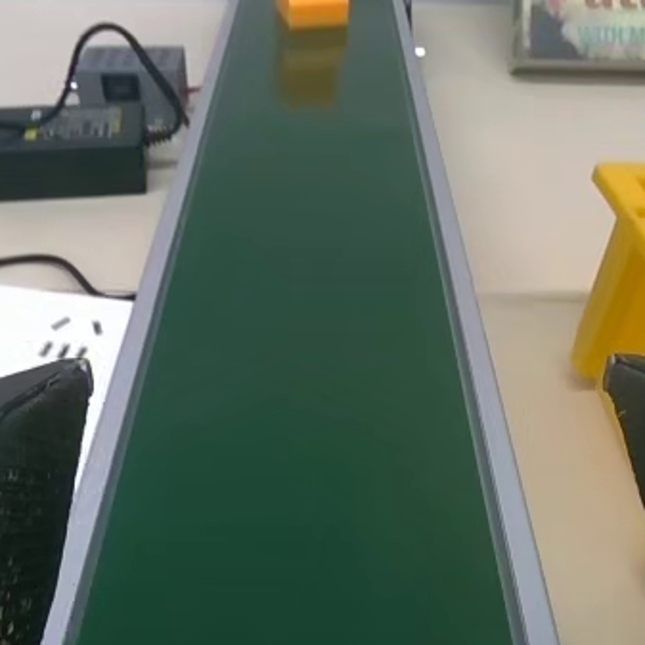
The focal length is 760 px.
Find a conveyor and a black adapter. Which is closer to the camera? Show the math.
Conveyor: at (303, 582), depth ≈ 14.6 cm
Black adapter: at (87, 152), depth ≈ 38.6 cm
Compare the depths: 14.6 < 38.6
Answer: conveyor
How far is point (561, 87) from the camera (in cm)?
50.5
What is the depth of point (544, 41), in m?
0.492
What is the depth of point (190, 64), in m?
0.536
